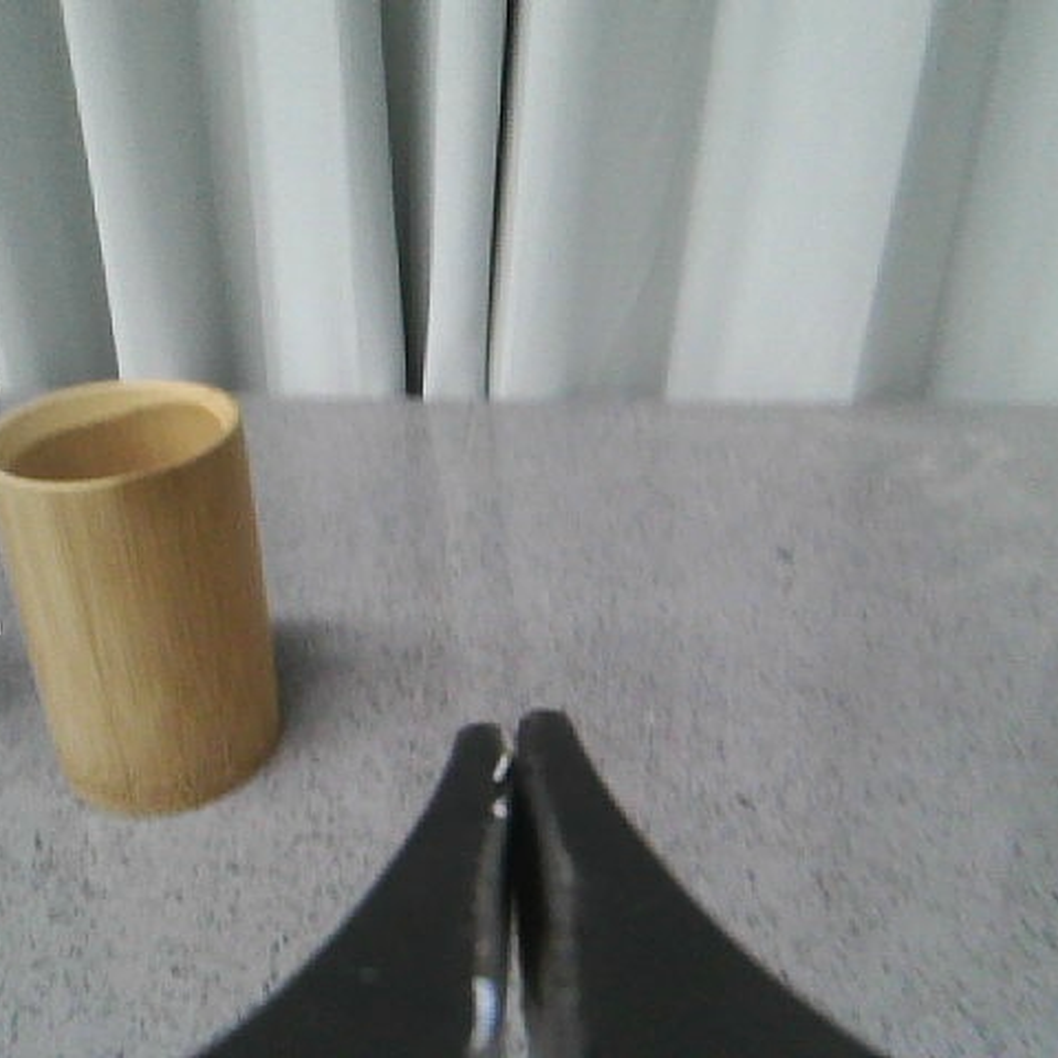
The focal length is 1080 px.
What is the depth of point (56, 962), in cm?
32.2
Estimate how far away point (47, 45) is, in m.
0.651
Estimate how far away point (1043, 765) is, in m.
0.394
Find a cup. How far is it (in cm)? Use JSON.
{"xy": [76, 534], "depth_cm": 32.0}
